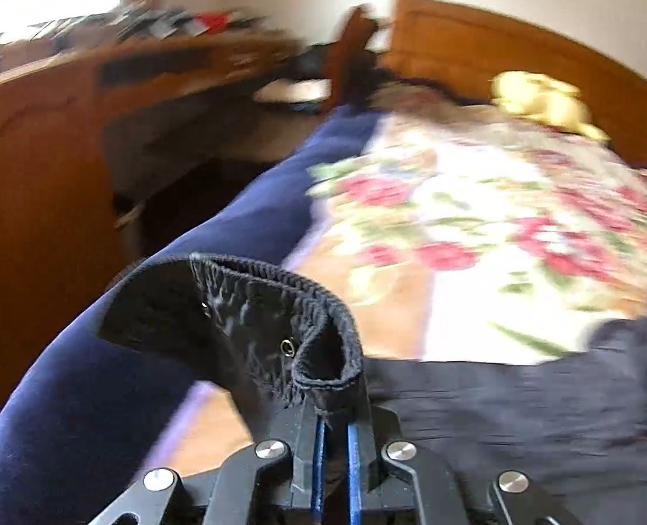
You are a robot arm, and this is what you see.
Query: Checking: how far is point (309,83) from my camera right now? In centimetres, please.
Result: Point (309,83) sits about 114.4 centimetres away.
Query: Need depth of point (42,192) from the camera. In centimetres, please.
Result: Approximately 53.6 centimetres.
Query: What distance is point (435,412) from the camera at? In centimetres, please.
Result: Roughly 20.4 centimetres.
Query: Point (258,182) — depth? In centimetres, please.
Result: I'd estimate 51.9 centimetres.
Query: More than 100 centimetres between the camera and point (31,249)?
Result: nope
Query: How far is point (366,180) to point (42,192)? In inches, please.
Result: Roughly 24.0 inches.
